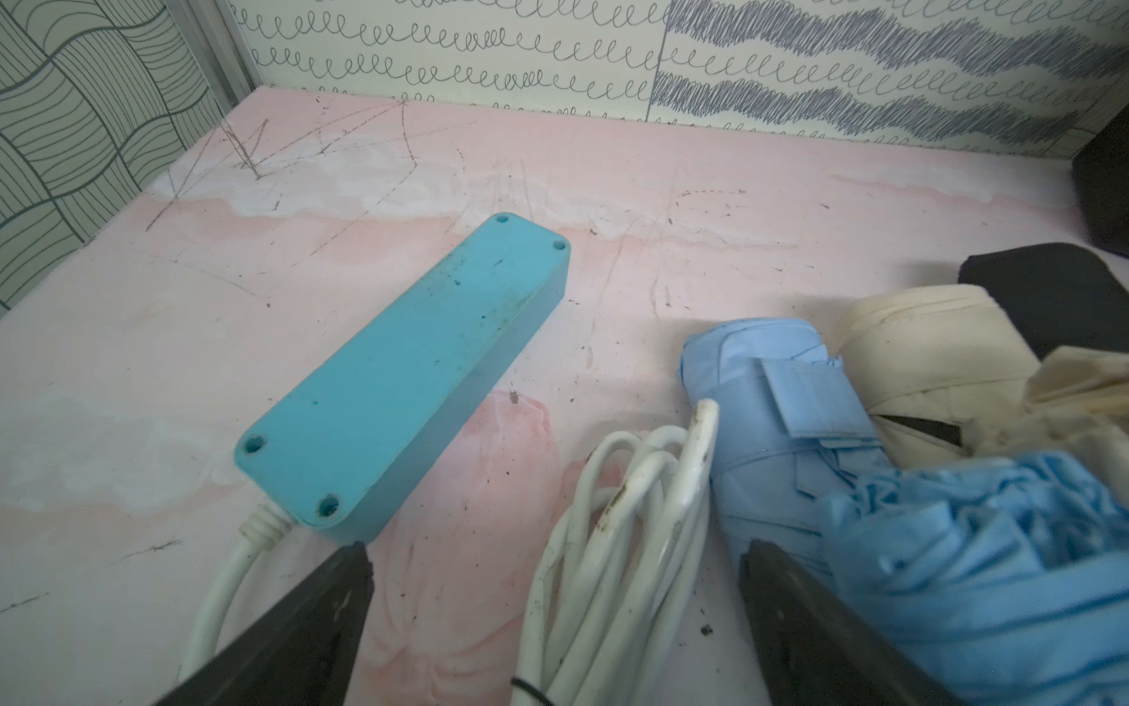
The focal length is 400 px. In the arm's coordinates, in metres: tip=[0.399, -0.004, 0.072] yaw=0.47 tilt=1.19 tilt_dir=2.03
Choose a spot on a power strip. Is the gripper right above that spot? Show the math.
Power strip: pixel (402, 378)
Going straight down, the gripper lands at: (553, 592)
Offset right in the picture ≈ -0.057 m
Offset up in the picture ≈ 0.064 m
Picture right, in the arm's axes = (cos(yaw), sin(yaw)) = (cos(0.47), sin(0.47)) = (0.892, 0.453)
Picture up, in the arm's axes = (-sin(yaw), cos(yaw)) = (-0.453, 0.892)
Move = offset right * picture right + offset up * picture up = -0.057 * (0.892, 0.453) + 0.064 * (-0.453, 0.892) = (-0.080, 0.031) m
New position = tip + move = (0.399, -0.004) + (-0.080, 0.031) = (0.319, 0.027) m
Distance to move = sqrt((-0.080)^2 + 0.031^2) = 0.086 m
Lined up (within 0.02 m)? 0.086 >= 0.02, so no
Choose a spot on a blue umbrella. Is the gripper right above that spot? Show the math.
Blue umbrella: pixel (788, 422)
Going straight down, the gripper lands at: (553, 592)
Offset right in the picture ≈ 0.079 m
Offset up in the picture ≈ 0.045 m
Picture right, in the arm's axes = (cos(yaw), sin(yaw)) = (cos(0.47), sin(0.47)) = (0.892, 0.453)
Picture up, in the arm's axes = (-sin(yaw), cos(yaw)) = (-0.453, 0.892)
Move = offset right * picture right + offset up * picture up = 0.079 * (0.892, 0.453) + 0.045 * (-0.453, 0.892) = (0.050, 0.076) m
New position = tip + move = (0.399, -0.004) + (0.050, 0.076) = (0.449, 0.072) m
Distance to move = sqrt(0.050^2 + 0.076^2) = 0.091 m
Lined up (within 0.02 m)? 0.091 >= 0.02, so no
